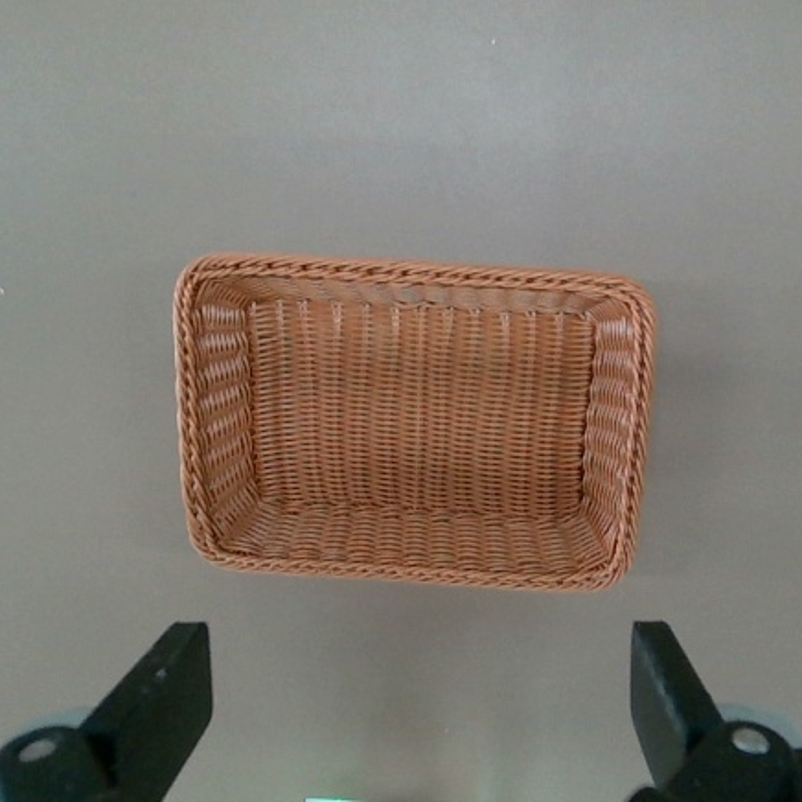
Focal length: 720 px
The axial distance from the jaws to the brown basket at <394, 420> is 0.415 m.
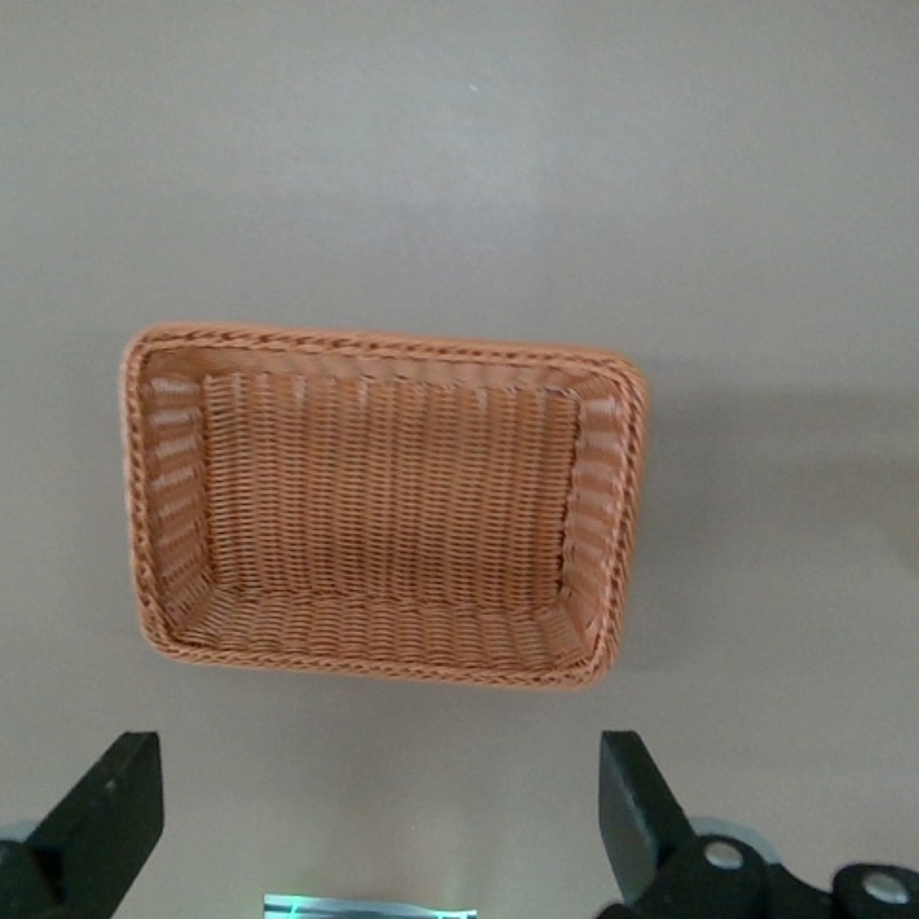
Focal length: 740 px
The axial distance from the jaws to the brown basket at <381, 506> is 0.396 m.
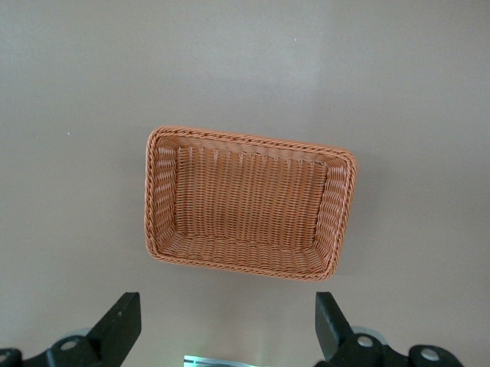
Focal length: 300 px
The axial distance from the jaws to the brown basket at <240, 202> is 0.394 m.
